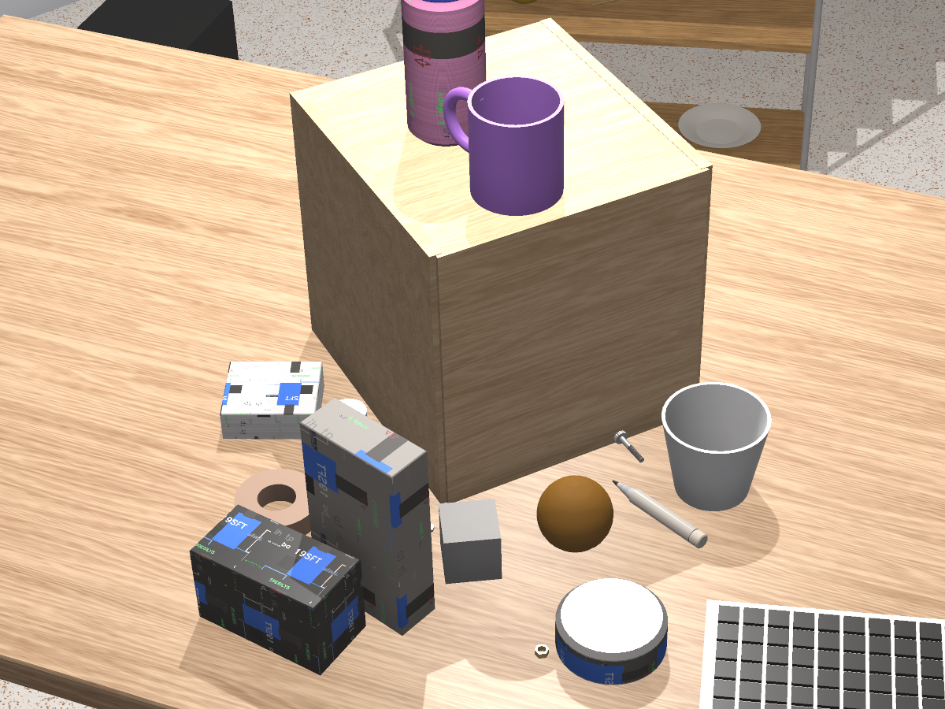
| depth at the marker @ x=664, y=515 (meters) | 1.66 |
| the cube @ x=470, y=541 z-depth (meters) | 1.60 |
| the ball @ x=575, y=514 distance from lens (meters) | 1.61 |
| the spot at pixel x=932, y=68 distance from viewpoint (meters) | 3.94 |
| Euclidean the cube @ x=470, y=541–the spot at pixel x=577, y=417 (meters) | 0.17 |
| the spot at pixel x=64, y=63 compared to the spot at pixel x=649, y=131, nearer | spot at pixel x=649, y=131 |
